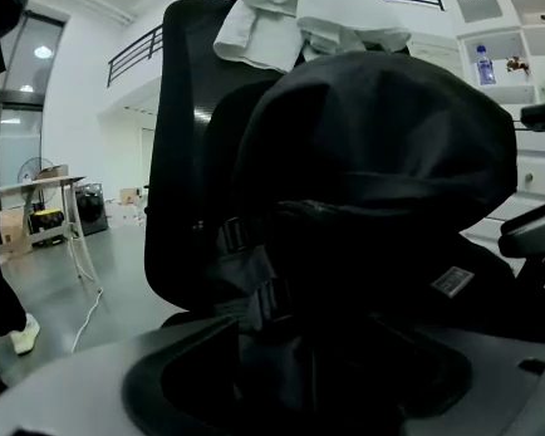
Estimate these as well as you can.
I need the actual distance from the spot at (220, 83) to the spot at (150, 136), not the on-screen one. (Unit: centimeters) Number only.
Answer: 584.8
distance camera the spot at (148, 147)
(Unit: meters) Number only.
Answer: 4.640
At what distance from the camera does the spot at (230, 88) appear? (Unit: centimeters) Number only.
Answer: 22.3
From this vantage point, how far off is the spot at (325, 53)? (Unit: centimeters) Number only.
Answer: 22.4
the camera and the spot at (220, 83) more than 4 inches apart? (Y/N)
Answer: Y
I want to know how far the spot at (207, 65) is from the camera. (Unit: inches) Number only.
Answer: 8.7
